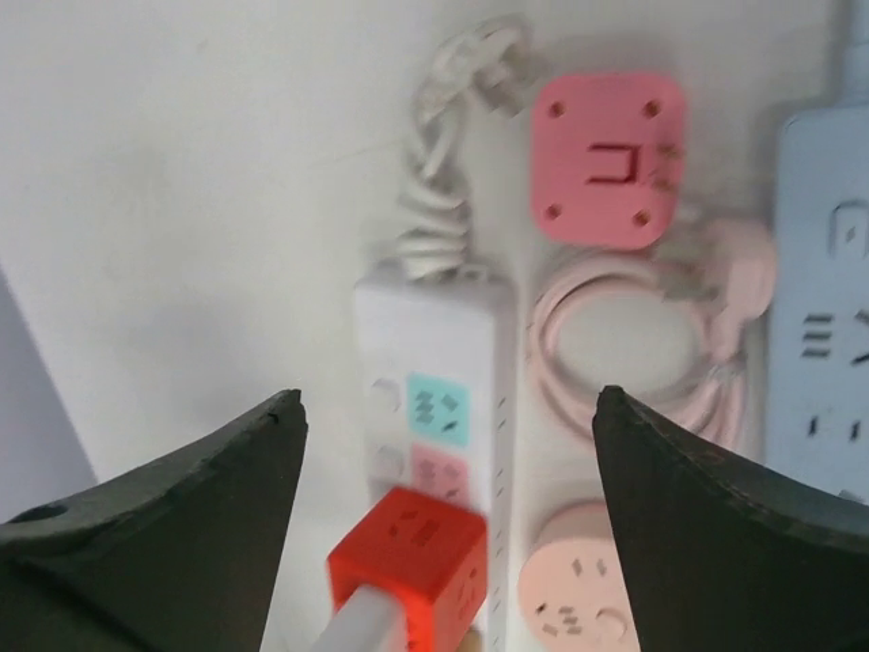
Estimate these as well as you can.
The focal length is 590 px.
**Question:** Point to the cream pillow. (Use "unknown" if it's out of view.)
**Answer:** unknown

**Question:** Find a white power strip. Give the pixel, then the depth in m. (Use "unknown" if it's out of view.)
**Answer:** <435, 340>, 0.27 meters

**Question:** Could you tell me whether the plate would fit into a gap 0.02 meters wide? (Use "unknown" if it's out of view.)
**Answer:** unknown

